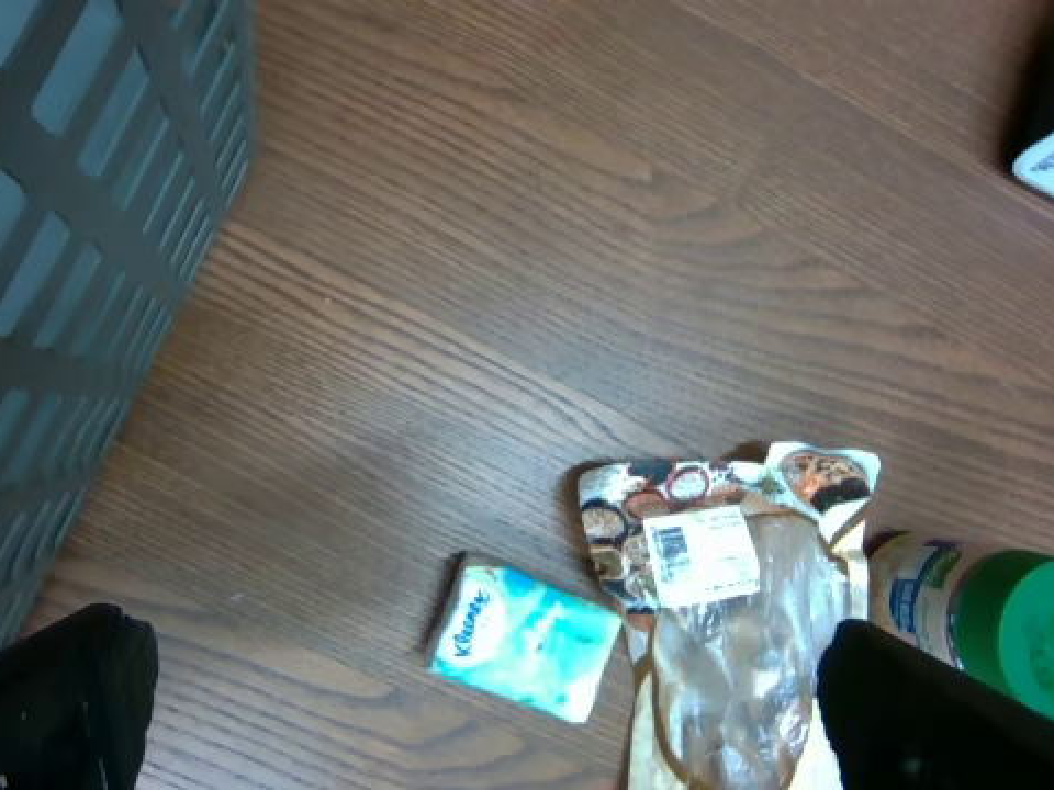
If this photo were rotated a quarter turn clockwise, which part would the green-lidded jar end up in, bottom or top?
A: top
B: bottom
B
To slip past the grey basket @ (16,132) without contact, should the gripper travel along the left or right part of the frame?
A: left
B: right
B
Sweeping the gripper from the image's right edge toward its left edge, which object does it meet first, the green-lidded jar or the glossy teal tissue pack?
A: the green-lidded jar
B: the glossy teal tissue pack
A
